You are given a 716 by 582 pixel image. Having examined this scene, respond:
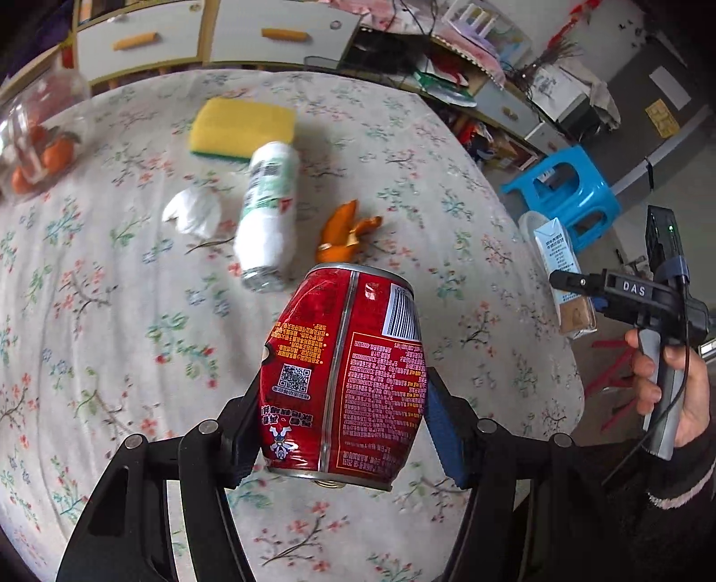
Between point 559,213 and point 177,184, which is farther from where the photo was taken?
point 559,213

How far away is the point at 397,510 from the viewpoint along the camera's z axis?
147 millimetres

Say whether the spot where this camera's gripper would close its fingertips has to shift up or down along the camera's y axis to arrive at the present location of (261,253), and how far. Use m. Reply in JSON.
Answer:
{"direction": "up", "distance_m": 0.062}

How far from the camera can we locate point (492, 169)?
1.126 metres

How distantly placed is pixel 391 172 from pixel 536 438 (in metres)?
0.323

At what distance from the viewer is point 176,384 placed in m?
0.131

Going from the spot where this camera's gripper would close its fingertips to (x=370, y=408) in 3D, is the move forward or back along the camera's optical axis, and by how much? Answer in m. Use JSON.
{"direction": "back", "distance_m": 0.047}

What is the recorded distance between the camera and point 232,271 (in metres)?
0.171

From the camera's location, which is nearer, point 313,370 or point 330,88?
point 313,370

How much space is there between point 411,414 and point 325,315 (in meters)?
0.046

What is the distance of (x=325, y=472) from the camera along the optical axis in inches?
2.88

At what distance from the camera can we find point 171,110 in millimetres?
194

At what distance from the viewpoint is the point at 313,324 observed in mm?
93

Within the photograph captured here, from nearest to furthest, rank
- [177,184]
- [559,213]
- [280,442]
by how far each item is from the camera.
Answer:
1. [280,442]
2. [177,184]
3. [559,213]

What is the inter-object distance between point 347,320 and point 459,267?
0.647 feet

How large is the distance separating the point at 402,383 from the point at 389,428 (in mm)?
16

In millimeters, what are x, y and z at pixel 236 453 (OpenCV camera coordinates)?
(-32, 43, 65)

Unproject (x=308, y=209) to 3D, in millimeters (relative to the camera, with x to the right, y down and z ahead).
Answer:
(-34, -75, 213)

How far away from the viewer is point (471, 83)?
76.2 cm

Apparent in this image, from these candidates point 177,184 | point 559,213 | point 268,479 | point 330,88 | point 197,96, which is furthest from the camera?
point 559,213

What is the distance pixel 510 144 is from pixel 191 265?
1.612 m

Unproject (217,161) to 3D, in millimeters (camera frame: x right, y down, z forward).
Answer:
(-114, -121, 195)

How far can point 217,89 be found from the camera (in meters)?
0.228

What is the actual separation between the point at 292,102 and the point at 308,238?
0.207m

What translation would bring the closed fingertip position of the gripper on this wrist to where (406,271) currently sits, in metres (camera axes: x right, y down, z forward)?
(0.048, -0.060, 0.095)

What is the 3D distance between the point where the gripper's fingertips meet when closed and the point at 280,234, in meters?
0.088

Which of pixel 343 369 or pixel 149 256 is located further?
pixel 149 256
